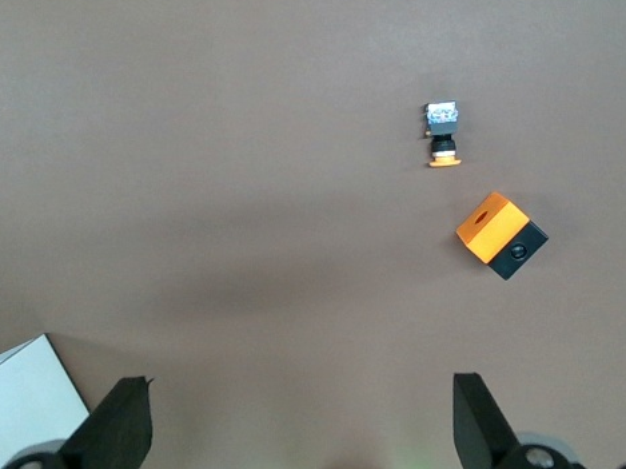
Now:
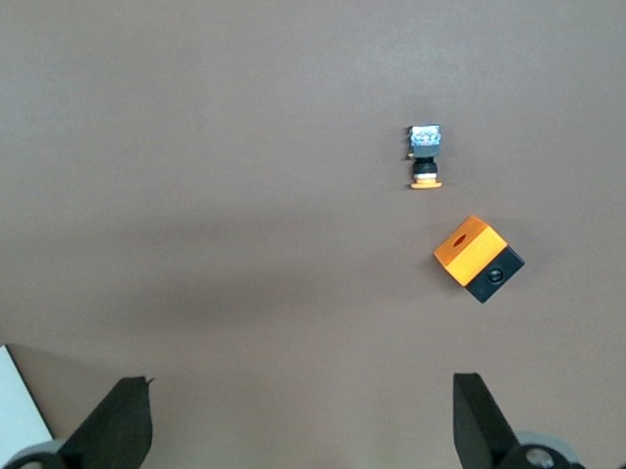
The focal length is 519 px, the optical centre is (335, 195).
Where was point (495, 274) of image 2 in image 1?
[518, 250]
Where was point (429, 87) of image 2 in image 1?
[444, 63]
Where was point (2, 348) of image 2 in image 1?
[42, 336]
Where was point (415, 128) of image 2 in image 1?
[432, 106]
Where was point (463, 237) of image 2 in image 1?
[485, 214]
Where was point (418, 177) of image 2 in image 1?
[436, 155]
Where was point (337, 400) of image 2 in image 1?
[364, 380]
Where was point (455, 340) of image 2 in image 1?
[481, 318]
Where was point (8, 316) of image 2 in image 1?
[46, 306]
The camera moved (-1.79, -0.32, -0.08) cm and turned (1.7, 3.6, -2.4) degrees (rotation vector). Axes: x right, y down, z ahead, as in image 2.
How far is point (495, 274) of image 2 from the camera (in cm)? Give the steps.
Same point in image 1: (518, 250)
Lens distortion: small
Without the rotation = (518, 250) rotated by (-1.7, -3.6, 2.4) degrees = (480, 271)
Parallax in x = 480 − 495 = -15 px
Pixels from centre = 480 − 335 = 145 px
Depth = (focal length × move right − pixels from centre × move ahead) ÷ parallax = (519 × (-1.79) − 145 × (-0.08)) ÷ (-15) = (-929.01 − (-11.6)) ÷ (-15) = -917.41 ÷ (-15) = 61.2 cm
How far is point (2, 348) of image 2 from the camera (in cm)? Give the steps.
Same point in image 1: (42, 336)
Lens distortion: small
Without the rotation = (42, 336) rotated by (-1.7, -3.6, 2.4) degrees = (-12, 345)
Parallax in x = -12 − 2 = -14 px
Pixels from centre = -12 − 335 = -347 px
Depth = (focal length × move right − pixels from centre × move ahead) ÷ parallax = (519 × (-1.79) − (-347) × (-0.08)) ÷ (-14) = (-929.01 − 27.76) ÷ (-14) = -956.77 ÷ (-14) = 68.3 cm
